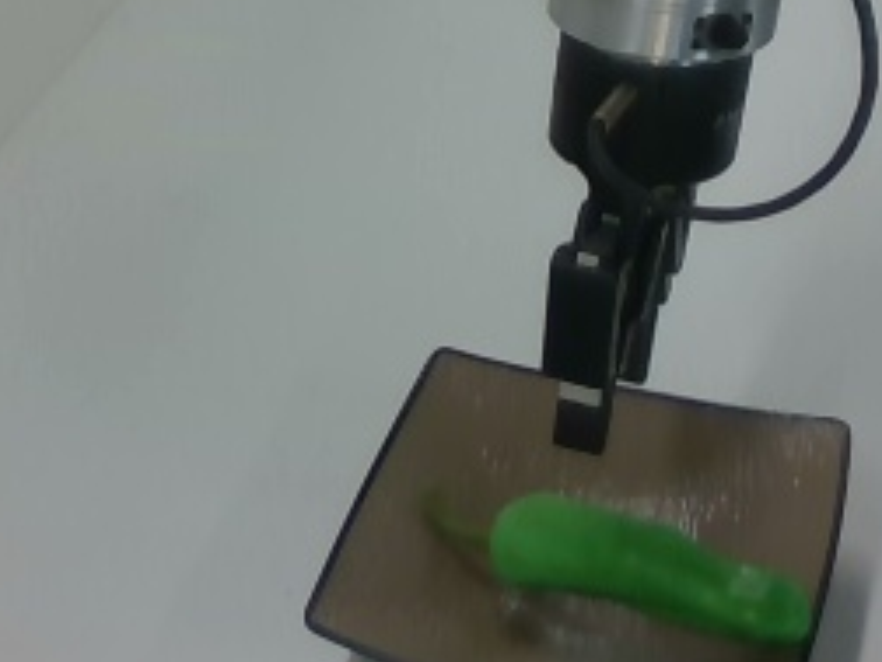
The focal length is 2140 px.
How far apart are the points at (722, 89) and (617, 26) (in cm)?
5.1
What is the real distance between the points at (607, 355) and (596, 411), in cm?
4.4
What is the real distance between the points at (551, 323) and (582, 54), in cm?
10.5
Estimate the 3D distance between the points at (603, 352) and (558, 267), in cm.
3.9
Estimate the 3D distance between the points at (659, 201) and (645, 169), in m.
0.044
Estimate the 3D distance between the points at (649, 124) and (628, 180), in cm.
2.5
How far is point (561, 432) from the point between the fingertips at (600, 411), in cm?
4.4
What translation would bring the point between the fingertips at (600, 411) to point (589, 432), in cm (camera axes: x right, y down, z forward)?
-1.1, 0.6, -4.4
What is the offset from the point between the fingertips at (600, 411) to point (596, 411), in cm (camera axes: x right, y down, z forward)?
-0.9, -0.3, -4.5
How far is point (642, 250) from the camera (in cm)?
84.5
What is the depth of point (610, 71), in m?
0.806
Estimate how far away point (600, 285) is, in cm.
80.7
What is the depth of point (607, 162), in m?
0.820
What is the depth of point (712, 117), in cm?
80.9
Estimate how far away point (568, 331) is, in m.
0.826
